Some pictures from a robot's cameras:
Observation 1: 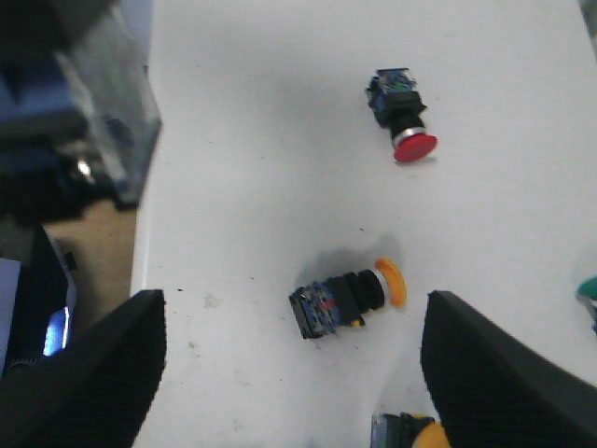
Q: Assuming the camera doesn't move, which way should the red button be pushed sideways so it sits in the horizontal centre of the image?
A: left
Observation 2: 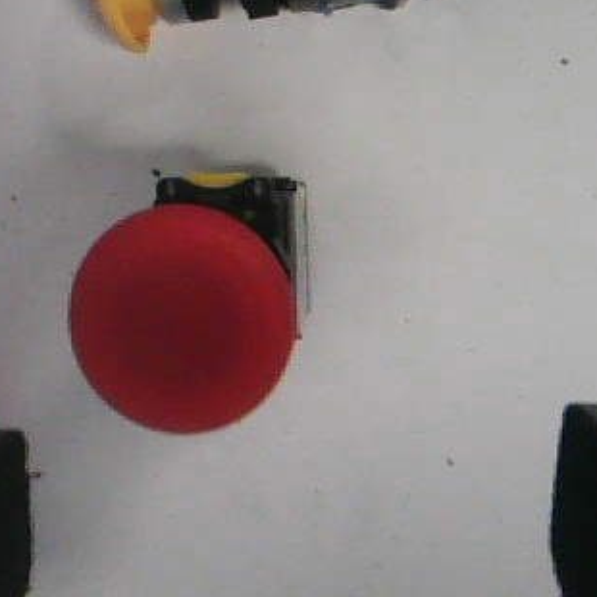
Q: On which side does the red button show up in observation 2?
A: left
